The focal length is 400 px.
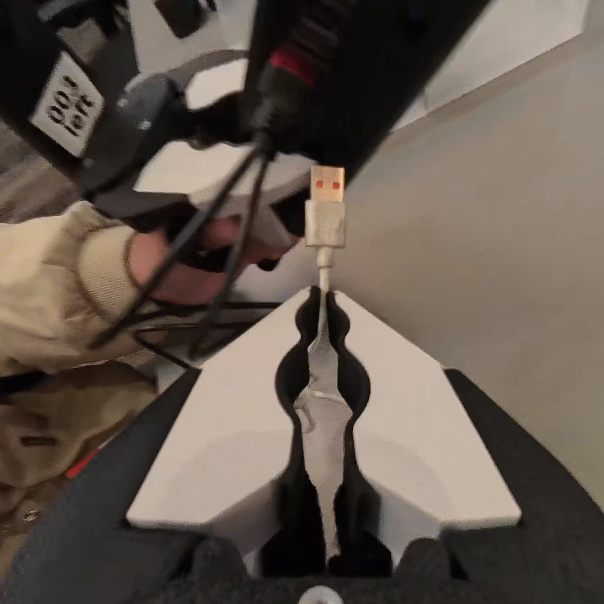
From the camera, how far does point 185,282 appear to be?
276 mm

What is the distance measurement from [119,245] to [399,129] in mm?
258

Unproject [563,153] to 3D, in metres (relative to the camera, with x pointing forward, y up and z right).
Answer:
(0.290, 0.105, 0.191)

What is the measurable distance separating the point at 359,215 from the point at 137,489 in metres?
0.305

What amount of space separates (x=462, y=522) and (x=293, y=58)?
0.398 ft

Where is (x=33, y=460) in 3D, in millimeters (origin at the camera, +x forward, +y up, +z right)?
(355, -139, -229)

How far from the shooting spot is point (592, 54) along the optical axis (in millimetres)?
323

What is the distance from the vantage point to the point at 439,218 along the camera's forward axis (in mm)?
308

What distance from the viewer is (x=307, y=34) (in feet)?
0.371

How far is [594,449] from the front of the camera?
0.193m

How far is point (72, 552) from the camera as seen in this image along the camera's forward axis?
59mm

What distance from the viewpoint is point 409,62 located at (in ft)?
0.358

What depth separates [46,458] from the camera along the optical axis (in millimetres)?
366

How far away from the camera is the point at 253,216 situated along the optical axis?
163mm

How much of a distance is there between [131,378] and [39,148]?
0.831 feet

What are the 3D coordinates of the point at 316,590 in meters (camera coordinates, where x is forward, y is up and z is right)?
(0.049, -0.037, 0.002)
